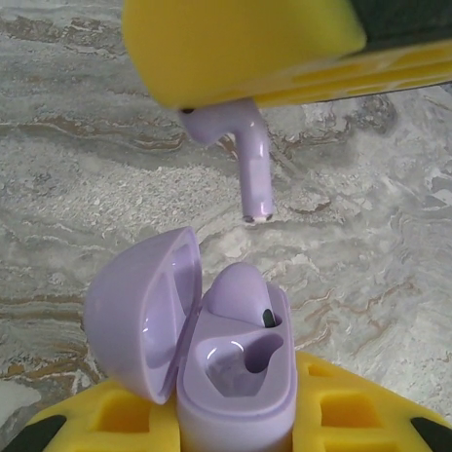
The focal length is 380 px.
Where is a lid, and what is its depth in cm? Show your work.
Location: (142, 297)
Opposite edges: (117, 380), (166, 233)
Span in the image = sqrt((166 - 117)^2 + (380 - 233)^2) = 155 px
Actual span ≈ 2.9 cm
Distance from the camera = focal length * actual span / span in the image = 380 * 2.9 / 155 = 7.1 cm
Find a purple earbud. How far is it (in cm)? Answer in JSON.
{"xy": [238, 117], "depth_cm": 6.7}
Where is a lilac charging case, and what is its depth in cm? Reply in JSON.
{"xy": [158, 340], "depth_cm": 6.6}
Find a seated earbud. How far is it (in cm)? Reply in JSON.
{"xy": [238, 296], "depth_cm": 7.8}
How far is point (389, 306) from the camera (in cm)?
24.1
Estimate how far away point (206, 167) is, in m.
0.249
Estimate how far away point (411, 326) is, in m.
0.238
